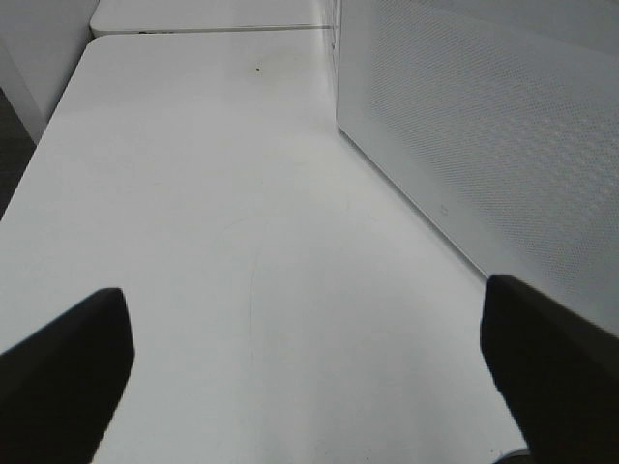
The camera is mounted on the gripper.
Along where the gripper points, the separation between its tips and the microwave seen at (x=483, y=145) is 9.3 in.
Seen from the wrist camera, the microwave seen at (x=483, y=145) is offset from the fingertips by 5.1 in to the right.
